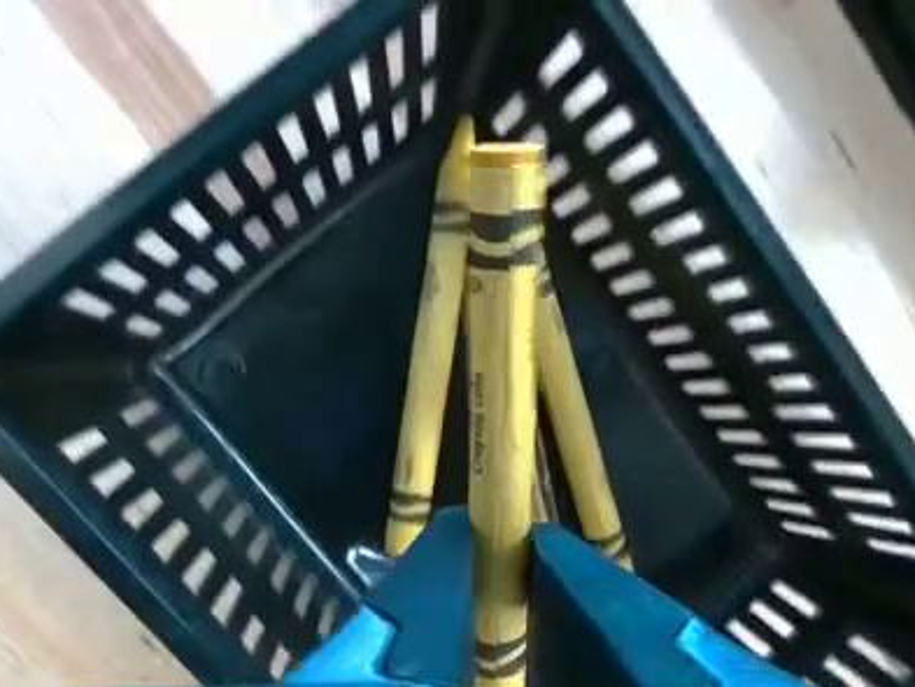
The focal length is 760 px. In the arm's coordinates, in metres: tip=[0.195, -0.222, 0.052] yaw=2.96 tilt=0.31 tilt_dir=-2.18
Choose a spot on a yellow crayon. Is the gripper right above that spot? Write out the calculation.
Yellow crayon: pixel (436, 334)
Going straight down, the gripper lands at: (461, 485)
Gap right in the picture ≈ -0.006 m
Gap up in the picture ≈ 0.032 m
Picture right, in the arm's axes = (cos(yaw), sin(yaw)) = (cos(2.96), sin(2.96)) = (-0.984, 0.181)
Picture up, in the arm's axes = (-sin(yaw), cos(yaw)) = (-0.181, -0.984)
Move = gap right × picture right + gap up × picture up = -0.006 × (-0.984, 0.181) + 0.032 × (-0.181, -0.984) = (0.000, -0.033) m
New position = tip + move = (0.195, -0.222) + (0.000, -0.033) = (0.195, -0.255) m
Distance to move = √(0.000² + (-0.033)²) = 0.033 m
Lined up (within 0.02 m)? 0.033 ≥ 0.02, so no
